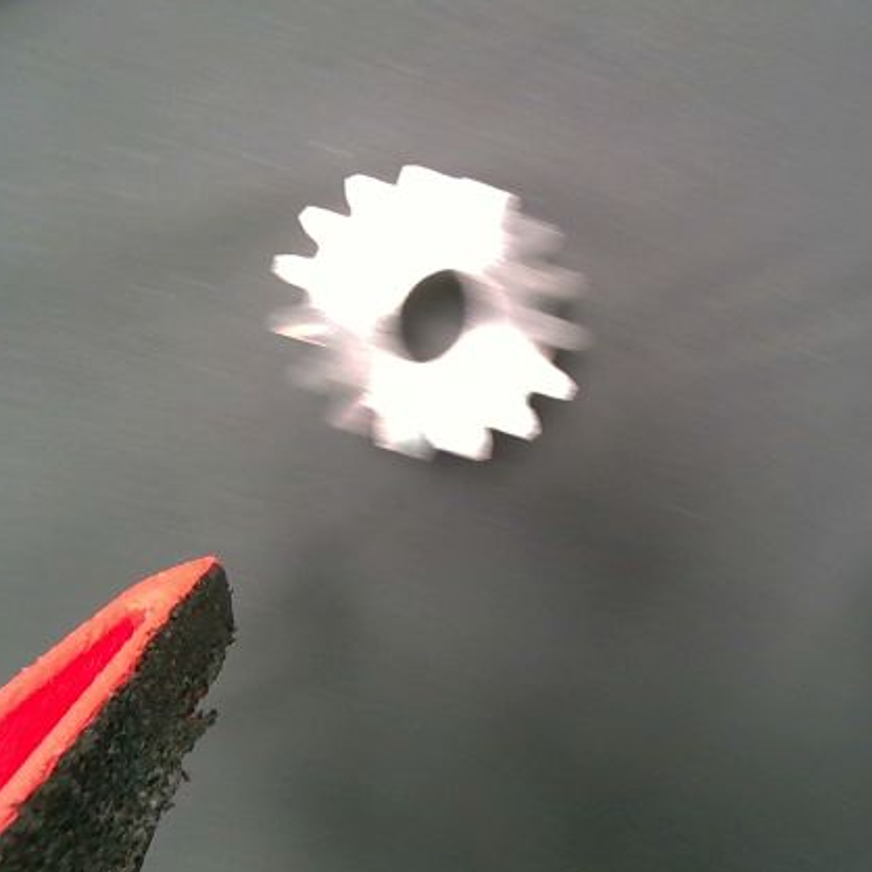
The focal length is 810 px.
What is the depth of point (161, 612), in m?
0.083
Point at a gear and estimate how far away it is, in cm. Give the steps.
Location: (420, 232)
Edges: (423, 456), (432, 172)
Span in the image = √((432 - 423)² + (456 - 172)²) = 284 px
Real span ≈ 4.7 cm
Distance from the camera = focal length × real span / span in the image = 810 × 4.7 / 284 = 13.4 cm
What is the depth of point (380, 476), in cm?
13.7
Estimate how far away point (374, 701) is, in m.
0.140
